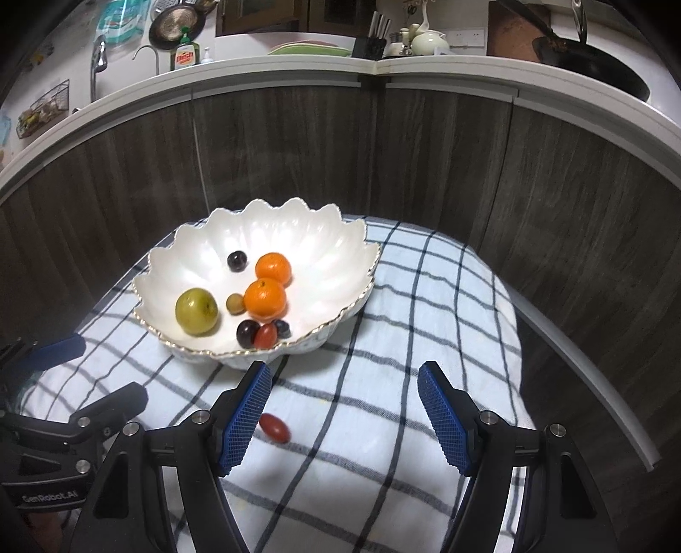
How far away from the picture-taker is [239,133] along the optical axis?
1.505ft

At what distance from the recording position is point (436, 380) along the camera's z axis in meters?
0.095

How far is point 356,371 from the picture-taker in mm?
236

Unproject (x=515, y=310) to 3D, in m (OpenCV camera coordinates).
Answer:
(0.308, 0.030, 0.399)

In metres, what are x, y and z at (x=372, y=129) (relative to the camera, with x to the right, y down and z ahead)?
(0.077, -0.434, 0.590)

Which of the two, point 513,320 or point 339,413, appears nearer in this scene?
point 339,413

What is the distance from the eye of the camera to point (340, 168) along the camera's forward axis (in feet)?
2.061

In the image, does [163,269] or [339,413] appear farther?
[163,269]

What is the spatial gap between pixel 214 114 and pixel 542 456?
644mm

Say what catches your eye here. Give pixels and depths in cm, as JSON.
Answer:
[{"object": "red tomato", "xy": [275, 427], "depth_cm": 17.9}]

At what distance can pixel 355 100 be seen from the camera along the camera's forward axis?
1.703 feet

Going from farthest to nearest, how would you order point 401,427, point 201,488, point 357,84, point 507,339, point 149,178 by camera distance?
point 357,84 → point 149,178 → point 507,339 → point 401,427 → point 201,488

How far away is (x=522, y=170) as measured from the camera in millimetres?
305

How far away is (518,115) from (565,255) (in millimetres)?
226

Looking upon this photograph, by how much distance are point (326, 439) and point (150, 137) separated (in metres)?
0.608

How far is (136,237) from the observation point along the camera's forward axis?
0.465 m

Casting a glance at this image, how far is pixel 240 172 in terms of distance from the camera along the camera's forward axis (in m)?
0.517

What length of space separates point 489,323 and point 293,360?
0.223 meters
